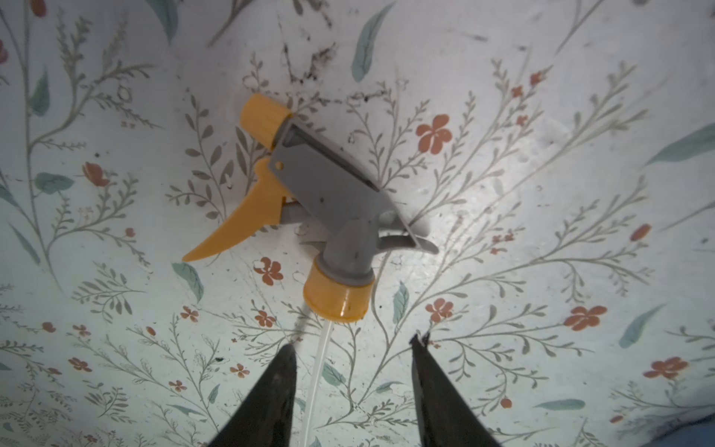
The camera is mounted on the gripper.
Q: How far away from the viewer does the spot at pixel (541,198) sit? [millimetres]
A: ~107 millimetres
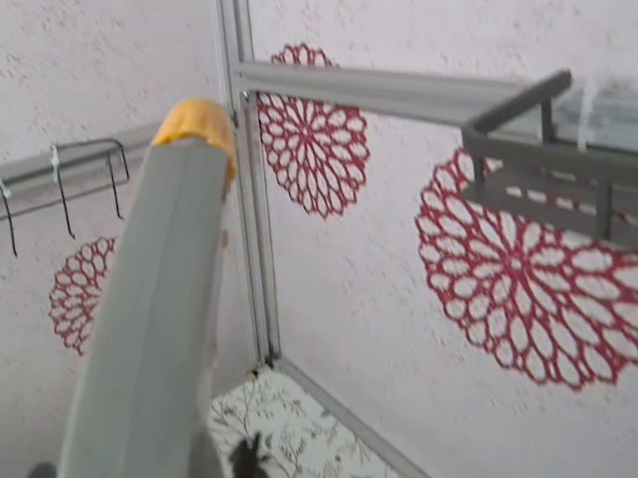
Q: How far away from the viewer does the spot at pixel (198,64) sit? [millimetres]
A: ~738 millimetres
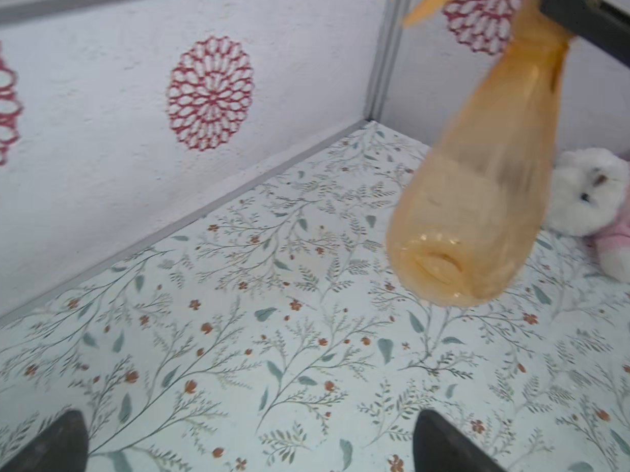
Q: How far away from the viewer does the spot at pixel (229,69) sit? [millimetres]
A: ~505 millimetres
